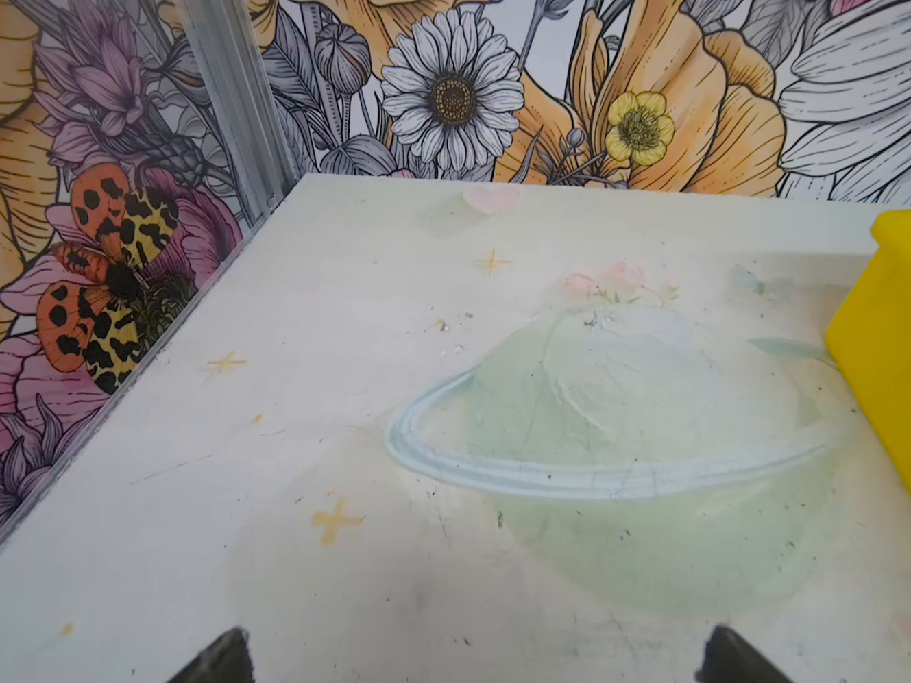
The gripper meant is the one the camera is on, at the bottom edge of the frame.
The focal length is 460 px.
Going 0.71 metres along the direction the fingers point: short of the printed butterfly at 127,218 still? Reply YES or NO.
NO
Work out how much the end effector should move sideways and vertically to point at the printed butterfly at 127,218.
left by 0.252 metres and up by 0.047 metres
